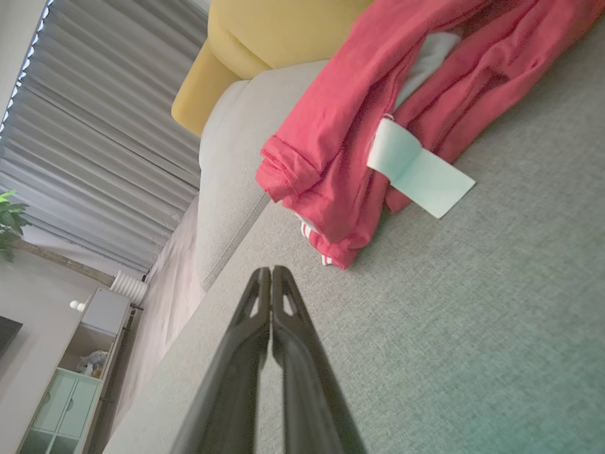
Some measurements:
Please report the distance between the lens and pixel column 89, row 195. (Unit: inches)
Around 131.5 in.
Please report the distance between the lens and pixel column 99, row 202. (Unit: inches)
Around 133.6 in.
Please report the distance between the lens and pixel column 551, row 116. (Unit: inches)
Around 6.1 in.
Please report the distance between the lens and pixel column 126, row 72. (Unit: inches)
Around 119.4 in.
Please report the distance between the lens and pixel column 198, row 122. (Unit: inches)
Around 103.4 in.
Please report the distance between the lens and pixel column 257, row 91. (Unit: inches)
Around 41.4 in.
